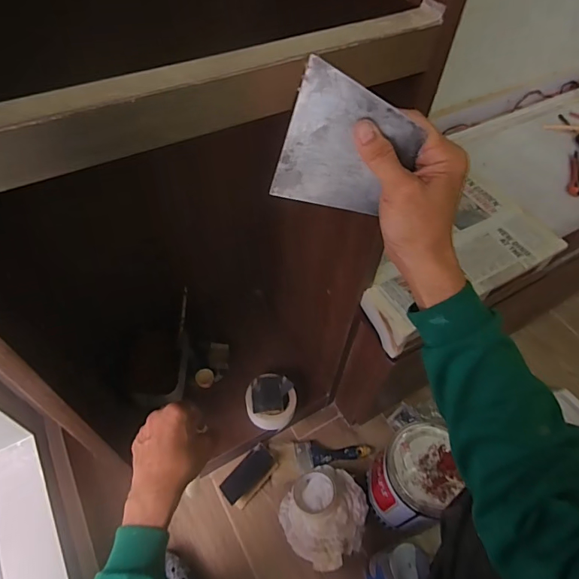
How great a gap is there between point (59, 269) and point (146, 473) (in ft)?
1.407

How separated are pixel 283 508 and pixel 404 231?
71.0cm

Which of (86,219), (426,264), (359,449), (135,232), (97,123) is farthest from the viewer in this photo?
(359,449)

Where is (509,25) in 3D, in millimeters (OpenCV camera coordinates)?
(444, -533, 861)

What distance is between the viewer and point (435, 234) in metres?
0.310

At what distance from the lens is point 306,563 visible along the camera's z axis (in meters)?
0.793

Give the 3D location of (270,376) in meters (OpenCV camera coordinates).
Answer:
(-0.040, 0.182, 0.895)

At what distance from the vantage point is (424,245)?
12.26 inches

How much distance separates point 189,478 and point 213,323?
559 mm

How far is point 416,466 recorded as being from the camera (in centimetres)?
72.6

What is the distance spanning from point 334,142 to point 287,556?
785 millimetres

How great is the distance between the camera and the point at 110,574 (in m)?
0.363

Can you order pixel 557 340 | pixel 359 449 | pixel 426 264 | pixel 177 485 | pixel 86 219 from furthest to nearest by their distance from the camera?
1. pixel 557 340
2. pixel 359 449
3. pixel 86 219
4. pixel 177 485
5. pixel 426 264

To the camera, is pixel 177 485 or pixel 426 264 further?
pixel 177 485

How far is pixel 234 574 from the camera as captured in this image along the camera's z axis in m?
0.795

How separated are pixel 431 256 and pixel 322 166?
11.1 centimetres

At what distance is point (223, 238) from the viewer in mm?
925

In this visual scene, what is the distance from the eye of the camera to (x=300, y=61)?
0.300 m

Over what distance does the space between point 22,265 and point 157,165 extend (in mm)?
291

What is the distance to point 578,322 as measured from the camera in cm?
113.9

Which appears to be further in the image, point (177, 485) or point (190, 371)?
point (190, 371)

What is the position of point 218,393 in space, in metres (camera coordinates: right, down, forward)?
(-0.153, 0.224, 0.917)
